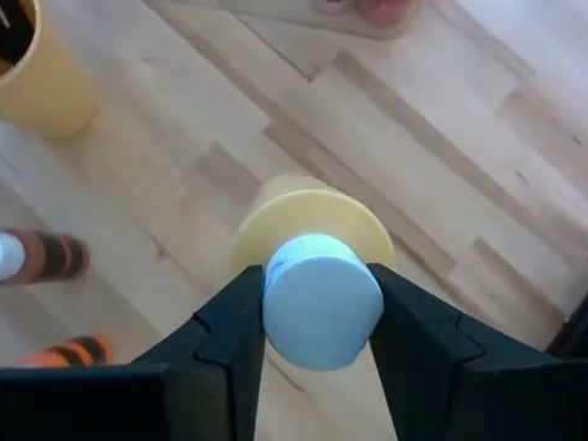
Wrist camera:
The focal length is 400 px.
Question: For this photo, is the point at 167,319 or the point at 366,228 closer to the camera?
Answer: point at 366,228

Question: How far does the camera sit from the point at 511,325 (cm)? Leave out the unit.
Answer: 31.4

Question: Please tell me whether the point at 104,343 or the point at 32,380 is farther from the camera.
Answer: point at 104,343

